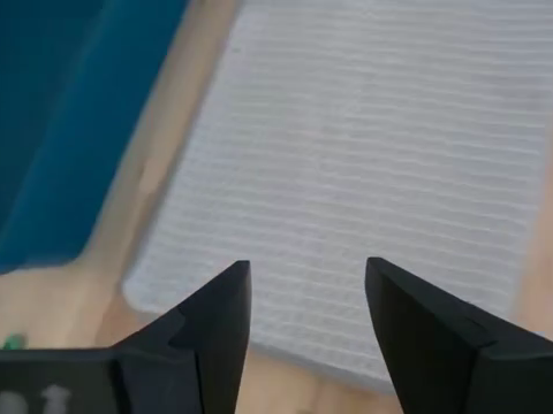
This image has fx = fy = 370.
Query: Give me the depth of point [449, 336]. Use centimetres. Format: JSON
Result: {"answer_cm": 6.4}
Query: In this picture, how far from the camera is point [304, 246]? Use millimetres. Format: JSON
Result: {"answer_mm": 205}
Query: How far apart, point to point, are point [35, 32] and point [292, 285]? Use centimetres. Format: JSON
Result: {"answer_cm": 24.9}
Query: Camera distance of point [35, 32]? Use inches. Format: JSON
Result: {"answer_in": 10.2}
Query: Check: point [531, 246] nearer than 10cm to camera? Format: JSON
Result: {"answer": false}
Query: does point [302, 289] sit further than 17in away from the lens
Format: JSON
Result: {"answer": false}
